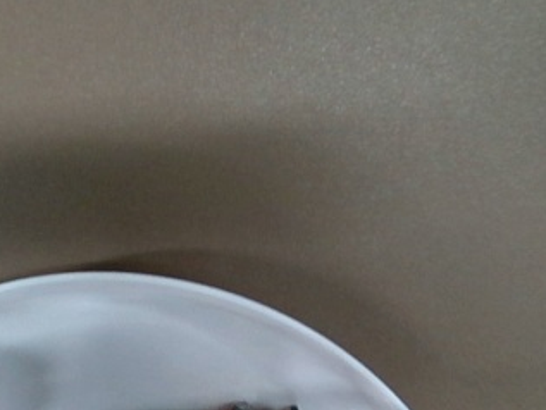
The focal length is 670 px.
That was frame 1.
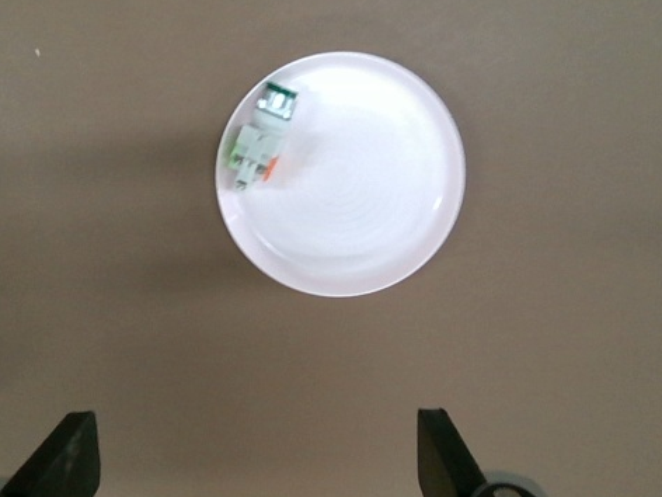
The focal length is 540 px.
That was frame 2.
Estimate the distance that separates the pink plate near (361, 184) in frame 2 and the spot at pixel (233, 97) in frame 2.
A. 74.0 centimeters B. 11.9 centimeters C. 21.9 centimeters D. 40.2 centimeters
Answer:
B
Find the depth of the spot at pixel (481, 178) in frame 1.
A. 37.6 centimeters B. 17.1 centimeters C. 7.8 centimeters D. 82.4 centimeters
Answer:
B
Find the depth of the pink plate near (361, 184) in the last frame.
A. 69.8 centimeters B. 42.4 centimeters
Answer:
B
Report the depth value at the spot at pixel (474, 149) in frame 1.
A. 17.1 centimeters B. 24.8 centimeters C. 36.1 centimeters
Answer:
A
